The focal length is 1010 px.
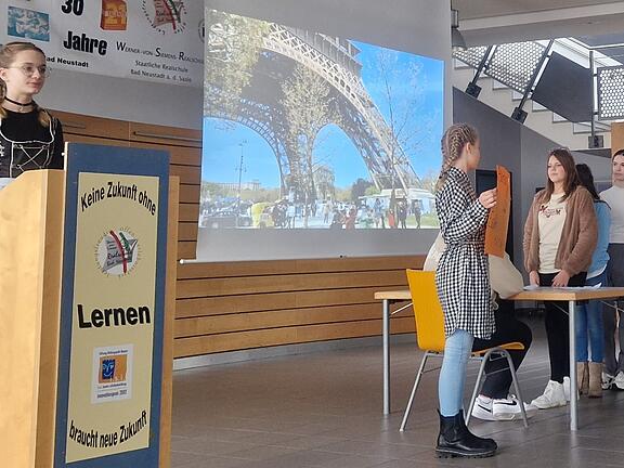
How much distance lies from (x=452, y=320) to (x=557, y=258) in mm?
1799

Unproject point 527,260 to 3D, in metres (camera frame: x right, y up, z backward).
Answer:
(1.38, -0.17, -6.46)

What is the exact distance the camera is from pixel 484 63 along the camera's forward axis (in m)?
13.8

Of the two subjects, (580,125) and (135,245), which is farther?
(580,125)

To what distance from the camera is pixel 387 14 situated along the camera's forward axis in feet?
33.7

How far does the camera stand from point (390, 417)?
5.81 m

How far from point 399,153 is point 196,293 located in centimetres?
290

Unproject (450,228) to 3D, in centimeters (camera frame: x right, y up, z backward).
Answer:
(63, 3, -461)

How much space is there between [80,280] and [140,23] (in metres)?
5.05

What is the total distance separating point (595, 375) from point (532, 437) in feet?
4.86

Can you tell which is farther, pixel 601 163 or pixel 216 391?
pixel 601 163

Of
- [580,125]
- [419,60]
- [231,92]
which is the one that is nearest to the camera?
[231,92]

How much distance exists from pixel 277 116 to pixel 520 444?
479 centimetres

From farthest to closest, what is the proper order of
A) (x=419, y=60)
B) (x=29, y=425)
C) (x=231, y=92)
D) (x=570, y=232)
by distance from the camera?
(x=419, y=60)
(x=231, y=92)
(x=570, y=232)
(x=29, y=425)

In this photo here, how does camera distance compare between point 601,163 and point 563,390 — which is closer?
point 563,390

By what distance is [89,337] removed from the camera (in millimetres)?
2746

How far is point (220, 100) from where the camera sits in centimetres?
842

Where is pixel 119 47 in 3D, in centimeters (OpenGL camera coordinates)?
(-139, 135, -729)

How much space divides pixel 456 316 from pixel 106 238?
7.29 feet

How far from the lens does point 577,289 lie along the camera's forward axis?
5.39 metres

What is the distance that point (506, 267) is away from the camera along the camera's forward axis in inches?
203

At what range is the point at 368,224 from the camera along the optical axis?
33.3 feet

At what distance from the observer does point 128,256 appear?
2.84 m
